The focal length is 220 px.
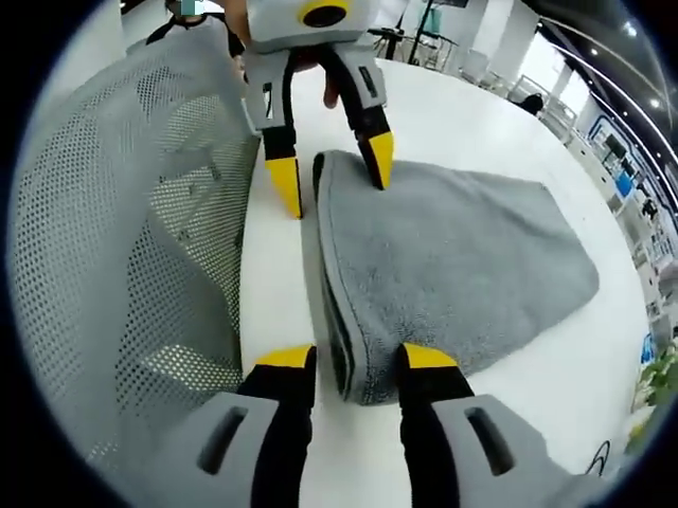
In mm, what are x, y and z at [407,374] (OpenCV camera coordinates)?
(23, 51, 78)

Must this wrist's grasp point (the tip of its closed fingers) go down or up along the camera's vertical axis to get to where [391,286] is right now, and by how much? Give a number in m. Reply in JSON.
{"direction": "up", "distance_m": 0.031}

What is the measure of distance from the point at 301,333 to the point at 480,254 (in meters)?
0.147

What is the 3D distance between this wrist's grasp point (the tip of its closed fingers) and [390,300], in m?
0.027

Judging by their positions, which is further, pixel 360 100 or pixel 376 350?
pixel 360 100

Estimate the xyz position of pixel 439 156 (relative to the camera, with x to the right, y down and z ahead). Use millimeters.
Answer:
(111, -114, 249)

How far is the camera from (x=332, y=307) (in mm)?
124

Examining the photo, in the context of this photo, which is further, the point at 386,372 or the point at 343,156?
the point at 343,156

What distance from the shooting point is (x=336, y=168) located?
7.02 inches

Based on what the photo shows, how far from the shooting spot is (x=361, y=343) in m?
0.108

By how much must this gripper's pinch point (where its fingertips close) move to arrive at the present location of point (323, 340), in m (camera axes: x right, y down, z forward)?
(-0.028, 0.002, 0.002)

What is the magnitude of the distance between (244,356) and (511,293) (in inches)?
7.92

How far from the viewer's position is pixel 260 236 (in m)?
0.160

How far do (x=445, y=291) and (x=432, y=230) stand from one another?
50 millimetres

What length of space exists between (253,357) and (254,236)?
0.288 feet

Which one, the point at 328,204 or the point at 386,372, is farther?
the point at 328,204

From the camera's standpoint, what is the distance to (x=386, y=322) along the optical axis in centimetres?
12.2

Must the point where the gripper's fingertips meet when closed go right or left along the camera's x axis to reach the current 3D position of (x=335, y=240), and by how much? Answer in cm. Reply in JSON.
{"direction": "left", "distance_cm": 2.1}

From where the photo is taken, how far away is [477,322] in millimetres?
129

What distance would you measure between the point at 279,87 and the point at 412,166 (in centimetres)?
13.9

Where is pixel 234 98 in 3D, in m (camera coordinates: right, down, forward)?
(-0.139, -0.177, 0.198)

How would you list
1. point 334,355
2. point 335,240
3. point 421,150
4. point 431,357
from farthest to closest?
point 421,150
point 335,240
point 334,355
point 431,357

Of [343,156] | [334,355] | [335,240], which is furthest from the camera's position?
[343,156]

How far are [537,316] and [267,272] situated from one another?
223 mm

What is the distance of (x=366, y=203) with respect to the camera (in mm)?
170

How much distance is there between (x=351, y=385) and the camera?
0.100 metres

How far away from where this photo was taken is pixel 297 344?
0.126m
